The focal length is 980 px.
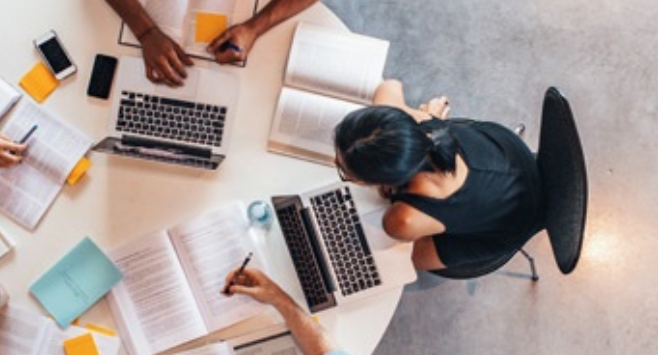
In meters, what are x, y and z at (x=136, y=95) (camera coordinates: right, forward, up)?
(-0.49, 2.51, 0.21)

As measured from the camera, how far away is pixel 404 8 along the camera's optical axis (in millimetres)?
3426

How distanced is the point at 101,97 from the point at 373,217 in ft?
2.48

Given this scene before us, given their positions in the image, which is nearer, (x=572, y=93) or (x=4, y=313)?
(x=4, y=313)

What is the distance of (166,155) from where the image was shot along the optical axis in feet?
8.15

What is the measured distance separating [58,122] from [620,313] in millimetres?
1997

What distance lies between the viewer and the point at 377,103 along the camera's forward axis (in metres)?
2.53

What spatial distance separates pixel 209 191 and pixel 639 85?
1698mm

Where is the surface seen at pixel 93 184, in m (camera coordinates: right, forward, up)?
(-0.60, 2.50, -0.02)

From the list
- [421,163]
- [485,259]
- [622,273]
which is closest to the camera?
[421,163]

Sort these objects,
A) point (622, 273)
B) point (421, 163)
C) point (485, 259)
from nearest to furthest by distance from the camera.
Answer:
point (421, 163) → point (485, 259) → point (622, 273)

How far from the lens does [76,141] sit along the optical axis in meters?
2.49

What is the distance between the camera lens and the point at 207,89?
2.52 meters

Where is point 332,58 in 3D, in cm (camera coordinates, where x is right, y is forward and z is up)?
(1, 252, 31)

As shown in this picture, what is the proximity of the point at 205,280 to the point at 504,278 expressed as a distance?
1.28 metres

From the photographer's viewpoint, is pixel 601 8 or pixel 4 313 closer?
pixel 4 313

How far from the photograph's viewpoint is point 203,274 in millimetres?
2473

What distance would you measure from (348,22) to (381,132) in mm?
1351

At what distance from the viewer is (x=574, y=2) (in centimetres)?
343

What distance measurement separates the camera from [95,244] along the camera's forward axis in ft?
8.12

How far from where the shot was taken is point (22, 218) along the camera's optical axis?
2.49 m

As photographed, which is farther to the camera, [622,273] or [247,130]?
[622,273]

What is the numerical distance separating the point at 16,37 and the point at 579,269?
1.99 metres
